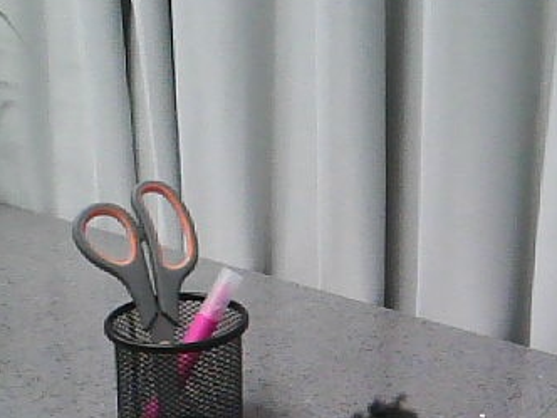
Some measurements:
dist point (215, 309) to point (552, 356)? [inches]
approx. 12.7 inches
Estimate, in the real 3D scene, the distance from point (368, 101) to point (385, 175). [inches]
approx. 3.0 inches
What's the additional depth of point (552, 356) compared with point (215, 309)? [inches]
approx. 5.8 inches
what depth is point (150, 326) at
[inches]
approx. 21.5 inches
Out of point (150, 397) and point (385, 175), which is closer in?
point (150, 397)
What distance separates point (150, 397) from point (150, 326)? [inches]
approx. 2.0 inches
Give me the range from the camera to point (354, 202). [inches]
approx. 31.5 inches
